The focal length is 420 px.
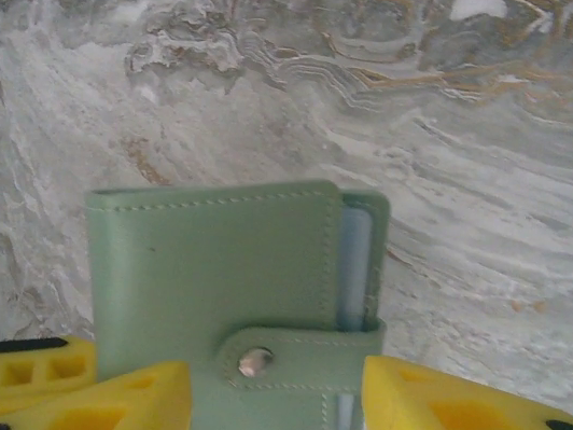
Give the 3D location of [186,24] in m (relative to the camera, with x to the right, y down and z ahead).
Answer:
(-0.063, -0.121, 0.264)

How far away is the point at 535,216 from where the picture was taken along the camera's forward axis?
16.7cm

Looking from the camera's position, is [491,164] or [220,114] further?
[220,114]

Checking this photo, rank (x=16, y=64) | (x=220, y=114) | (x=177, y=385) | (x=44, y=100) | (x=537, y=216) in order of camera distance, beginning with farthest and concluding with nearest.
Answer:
1. (x=16, y=64)
2. (x=44, y=100)
3. (x=220, y=114)
4. (x=537, y=216)
5. (x=177, y=385)

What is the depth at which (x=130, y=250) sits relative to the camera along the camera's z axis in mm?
102

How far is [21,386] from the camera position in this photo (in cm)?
11.1

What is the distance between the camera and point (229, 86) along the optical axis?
245 mm

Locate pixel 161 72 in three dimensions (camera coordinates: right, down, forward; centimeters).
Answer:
(-8.3, -9.4, 27.5)

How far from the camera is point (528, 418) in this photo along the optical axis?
0.065m

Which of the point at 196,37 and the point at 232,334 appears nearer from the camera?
the point at 232,334

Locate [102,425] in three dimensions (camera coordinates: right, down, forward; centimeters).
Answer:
(-3.2, 3.7, 7.1)

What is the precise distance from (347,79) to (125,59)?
0.172 meters

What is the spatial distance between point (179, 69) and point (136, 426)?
0.243 meters

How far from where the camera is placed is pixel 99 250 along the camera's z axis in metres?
0.104

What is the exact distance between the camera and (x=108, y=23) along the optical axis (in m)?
0.304

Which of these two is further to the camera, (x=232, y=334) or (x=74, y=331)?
(x=74, y=331)

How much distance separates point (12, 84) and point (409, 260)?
0.382m

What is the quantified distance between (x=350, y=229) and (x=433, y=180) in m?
0.087

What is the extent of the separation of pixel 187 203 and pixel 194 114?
0.172 metres

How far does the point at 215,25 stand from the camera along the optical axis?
0.252m

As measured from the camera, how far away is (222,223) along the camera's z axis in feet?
0.336

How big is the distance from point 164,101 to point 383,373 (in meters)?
0.239

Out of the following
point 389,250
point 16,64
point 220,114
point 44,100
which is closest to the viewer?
point 389,250
